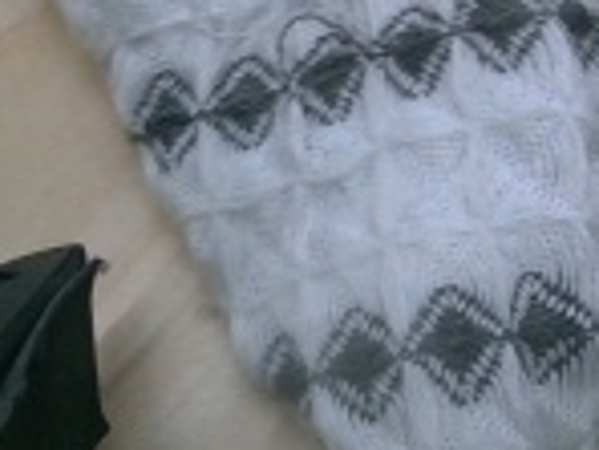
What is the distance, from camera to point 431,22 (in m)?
0.096

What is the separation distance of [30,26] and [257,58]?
0.049m

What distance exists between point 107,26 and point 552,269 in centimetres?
6.6

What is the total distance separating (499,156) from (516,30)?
0.014 meters

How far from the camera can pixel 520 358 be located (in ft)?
0.284

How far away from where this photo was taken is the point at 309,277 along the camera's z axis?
92 mm

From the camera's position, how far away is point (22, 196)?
0.398ft

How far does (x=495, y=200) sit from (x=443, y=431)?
2.4 centimetres

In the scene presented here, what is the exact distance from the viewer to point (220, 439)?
0.109 m

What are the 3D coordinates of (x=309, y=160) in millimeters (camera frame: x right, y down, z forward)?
(1, -7, 95)

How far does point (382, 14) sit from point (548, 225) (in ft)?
0.097

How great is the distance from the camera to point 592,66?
0.093m

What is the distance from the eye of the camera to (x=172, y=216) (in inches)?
4.27

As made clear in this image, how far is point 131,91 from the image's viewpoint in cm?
10.4

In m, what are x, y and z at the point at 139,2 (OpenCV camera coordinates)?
(-0.019, -0.026, 0.105)

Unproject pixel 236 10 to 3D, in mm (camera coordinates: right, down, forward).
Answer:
(-7, -25, 102)

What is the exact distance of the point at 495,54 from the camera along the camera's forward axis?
94mm
